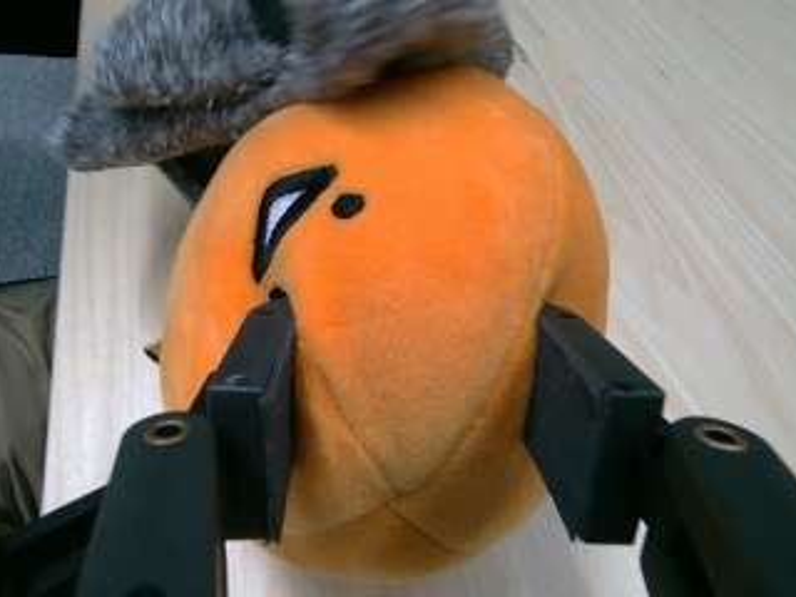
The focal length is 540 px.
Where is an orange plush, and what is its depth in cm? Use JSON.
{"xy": [396, 205], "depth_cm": 9.2}
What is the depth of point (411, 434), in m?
0.082
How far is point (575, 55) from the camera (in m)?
0.340
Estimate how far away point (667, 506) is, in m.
0.065
